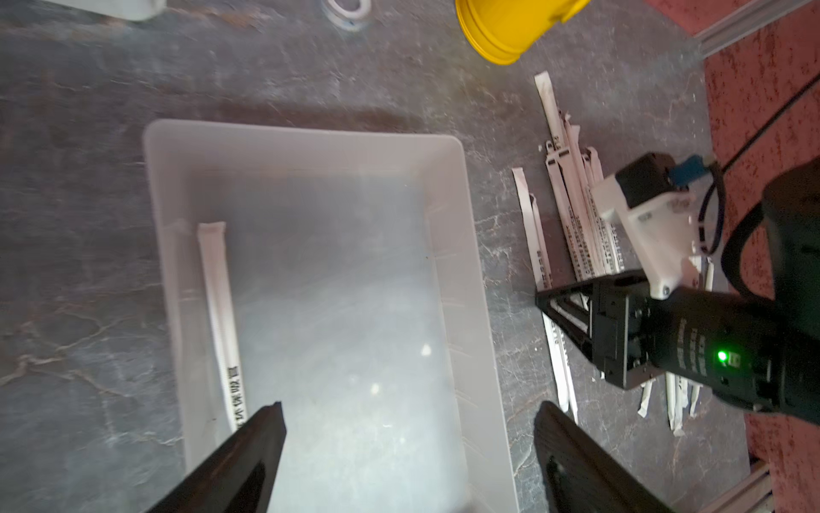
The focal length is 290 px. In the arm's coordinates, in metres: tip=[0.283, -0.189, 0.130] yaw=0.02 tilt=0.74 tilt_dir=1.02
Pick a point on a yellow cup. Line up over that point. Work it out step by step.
Yellow cup: at (502, 25)
Where the gripper would land: (331, 353)
Offset right in the picture: about 0.141 m
Offset up in the picture: about 0.270 m
Picture right, in the arm's axes = (cos(yaw), sin(yaw)) = (cos(0.02), sin(0.02)) = (1.000, 0.020)
Picture up, in the arm's axes = (-sin(yaw), cos(yaw)) = (-0.020, 1.000)
Move = offset right * picture right + offset up * picture up = 0.141 * (1.000, 0.020) + 0.270 * (-0.020, 1.000) = (0.136, 0.273) m
Target = tip + move = (0.283, -0.189) + (0.136, 0.273) = (0.419, 0.084) m
Distance to move = sqrt(0.136^2 + 0.273^2) = 0.305 m
Lined up before the move (within 0.02 m)? 0.305 >= 0.02, so no
